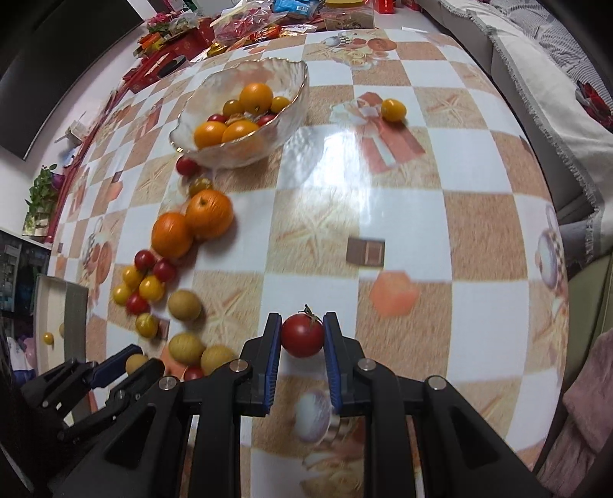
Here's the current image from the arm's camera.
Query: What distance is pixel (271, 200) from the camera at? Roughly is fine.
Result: ~173 mm.
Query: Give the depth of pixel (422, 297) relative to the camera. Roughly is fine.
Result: ~132 mm.
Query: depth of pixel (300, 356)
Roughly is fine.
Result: ~111 mm.
